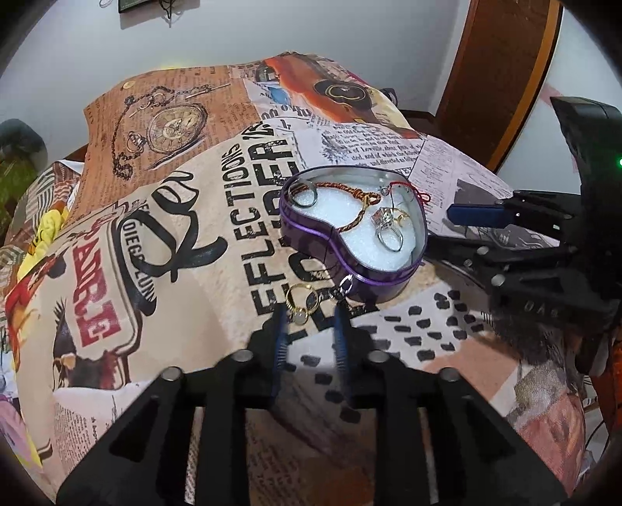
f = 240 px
<question>Guess how far pixel <262, 348> is from the lens.</question>
<answer>I'd estimate 8.6 centimeters.</answer>
<question>Give the depth of pixel <362, 211> relative to the camera.</question>
<answer>15.7 centimeters or so.</answer>
<question>Guess how far pixel <250, 257> is from the lens.</question>
<answer>About 14.5 centimeters from the camera.</answer>
